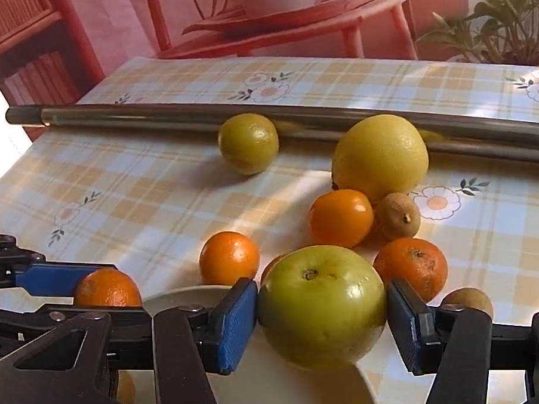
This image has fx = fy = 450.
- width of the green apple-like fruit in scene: 3.9 cm
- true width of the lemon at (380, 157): 6.0 cm
